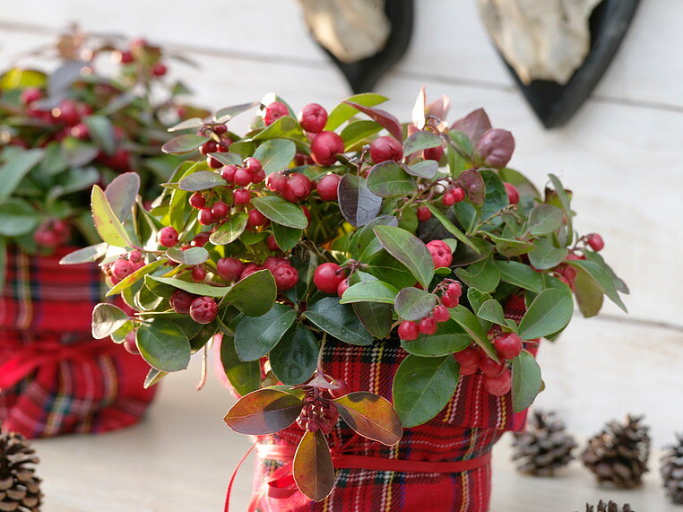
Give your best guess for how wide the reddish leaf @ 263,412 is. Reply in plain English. Approximately 17 mm.
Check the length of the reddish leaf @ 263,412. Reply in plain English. It measures roughly 30 mm.
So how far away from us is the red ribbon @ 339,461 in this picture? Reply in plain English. The red ribbon @ 339,461 sits about 715 mm away.
